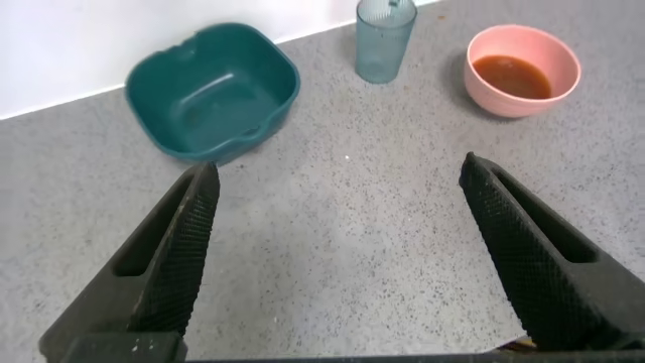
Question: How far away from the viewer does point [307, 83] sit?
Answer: 0.538 m

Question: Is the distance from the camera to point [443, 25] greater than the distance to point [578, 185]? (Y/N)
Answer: Y

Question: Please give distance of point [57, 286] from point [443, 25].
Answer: 0.715 m

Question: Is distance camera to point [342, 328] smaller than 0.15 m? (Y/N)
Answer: N

